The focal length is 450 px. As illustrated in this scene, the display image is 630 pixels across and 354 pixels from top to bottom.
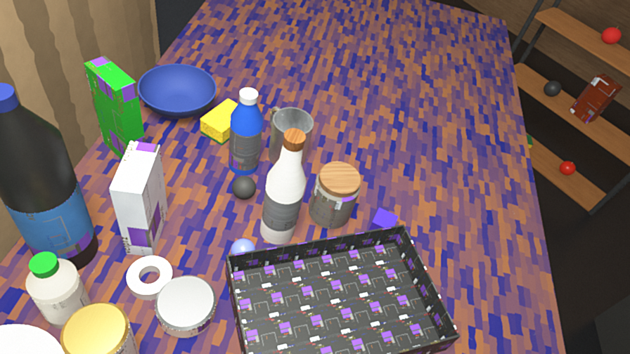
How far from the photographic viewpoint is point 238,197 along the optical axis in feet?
2.64

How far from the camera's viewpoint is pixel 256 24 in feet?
3.97

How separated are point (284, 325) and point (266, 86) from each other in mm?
574

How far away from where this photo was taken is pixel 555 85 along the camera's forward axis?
1863 mm

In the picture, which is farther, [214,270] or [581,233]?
[581,233]

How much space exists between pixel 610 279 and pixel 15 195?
1.89 m

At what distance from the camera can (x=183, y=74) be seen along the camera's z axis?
3.217 feet

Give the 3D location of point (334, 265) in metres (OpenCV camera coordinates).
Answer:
(0.033, 0.150, 0.763)

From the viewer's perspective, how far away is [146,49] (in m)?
1.73

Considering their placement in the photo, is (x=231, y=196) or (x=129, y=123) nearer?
(x=129, y=123)

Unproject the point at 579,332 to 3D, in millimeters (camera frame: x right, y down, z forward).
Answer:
(882, 520, 1513)

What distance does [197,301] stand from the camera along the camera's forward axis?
64.9 centimetres

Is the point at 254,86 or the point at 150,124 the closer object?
the point at 150,124

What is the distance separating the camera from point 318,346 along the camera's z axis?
669 millimetres

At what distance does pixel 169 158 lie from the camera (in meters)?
0.86

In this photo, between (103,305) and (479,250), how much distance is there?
0.63m

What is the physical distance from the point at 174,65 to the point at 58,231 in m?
0.48
